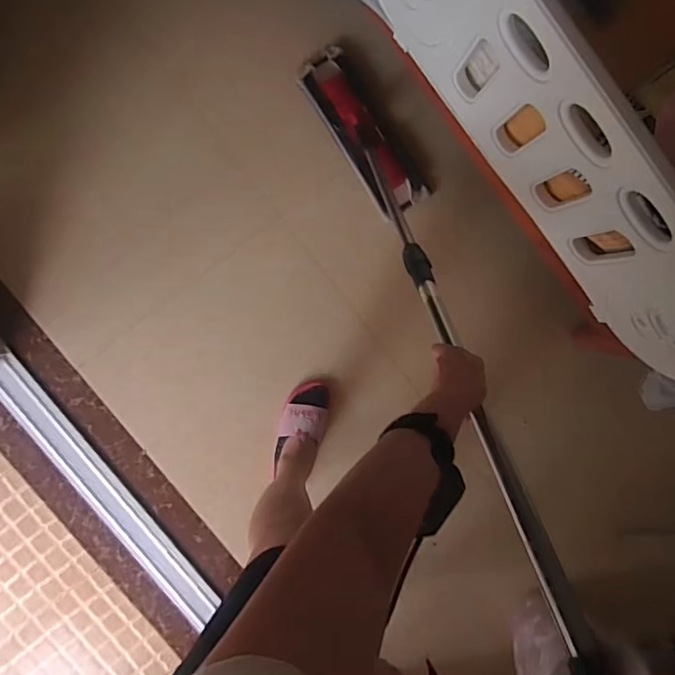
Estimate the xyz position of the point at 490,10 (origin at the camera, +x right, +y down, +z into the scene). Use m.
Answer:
(0.195, -0.416, 0.626)

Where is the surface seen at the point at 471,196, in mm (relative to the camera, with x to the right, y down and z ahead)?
(355, -372, 1343)

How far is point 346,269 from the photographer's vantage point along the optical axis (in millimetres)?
1306

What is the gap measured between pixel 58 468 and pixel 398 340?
842mm

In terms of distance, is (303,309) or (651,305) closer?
(651,305)

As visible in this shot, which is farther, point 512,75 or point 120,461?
point 120,461

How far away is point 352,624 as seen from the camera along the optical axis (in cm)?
32.0

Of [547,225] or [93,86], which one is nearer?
[547,225]

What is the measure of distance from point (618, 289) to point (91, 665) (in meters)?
1.436

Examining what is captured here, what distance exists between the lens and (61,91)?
121.4 centimetres

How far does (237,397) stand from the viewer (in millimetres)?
1373

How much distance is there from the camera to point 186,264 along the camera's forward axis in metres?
1.336

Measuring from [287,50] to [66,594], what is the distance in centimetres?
139.8

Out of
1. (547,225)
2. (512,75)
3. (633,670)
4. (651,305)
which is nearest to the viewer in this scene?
(512,75)

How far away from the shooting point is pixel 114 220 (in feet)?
4.215

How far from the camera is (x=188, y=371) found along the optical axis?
1359 mm

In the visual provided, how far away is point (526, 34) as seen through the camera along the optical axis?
1.985 feet

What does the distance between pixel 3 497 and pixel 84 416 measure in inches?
10.37

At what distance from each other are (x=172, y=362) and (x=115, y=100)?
2.067 feet

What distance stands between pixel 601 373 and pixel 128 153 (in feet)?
4.217

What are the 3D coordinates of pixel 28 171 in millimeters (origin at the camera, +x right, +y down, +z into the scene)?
(-688, -378, 1220)

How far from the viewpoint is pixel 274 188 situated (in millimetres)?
1307

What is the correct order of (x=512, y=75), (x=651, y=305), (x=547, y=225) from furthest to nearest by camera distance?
(x=547, y=225)
(x=651, y=305)
(x=512, y=75)
